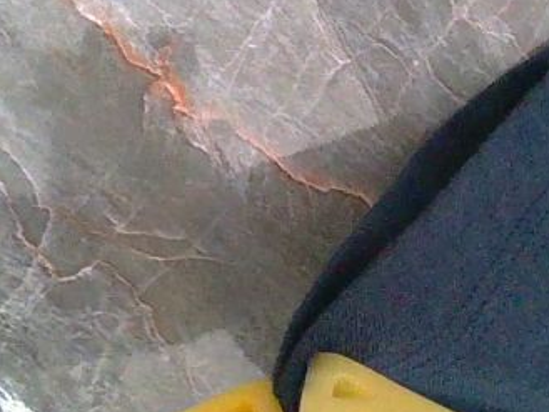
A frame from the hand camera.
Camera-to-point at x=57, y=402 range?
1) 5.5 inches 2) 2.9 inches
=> 1)
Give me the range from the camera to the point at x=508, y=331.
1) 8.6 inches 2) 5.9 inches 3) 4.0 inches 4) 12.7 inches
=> 2)
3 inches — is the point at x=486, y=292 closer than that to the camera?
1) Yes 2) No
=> 2)
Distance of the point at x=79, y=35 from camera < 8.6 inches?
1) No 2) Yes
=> 2)
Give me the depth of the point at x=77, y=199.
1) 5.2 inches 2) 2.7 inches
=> 1)
